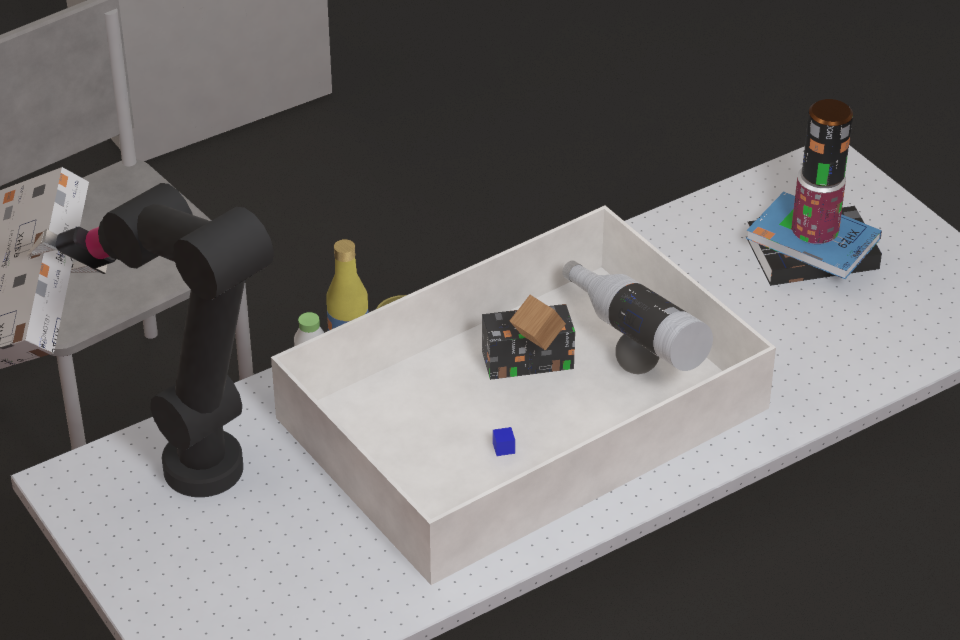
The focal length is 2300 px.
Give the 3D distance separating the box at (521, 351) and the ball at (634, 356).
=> 0.17 metres.
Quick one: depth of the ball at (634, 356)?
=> 3.37 metres.
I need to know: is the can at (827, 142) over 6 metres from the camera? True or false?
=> False.
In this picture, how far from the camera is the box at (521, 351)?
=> 3.38 metres.
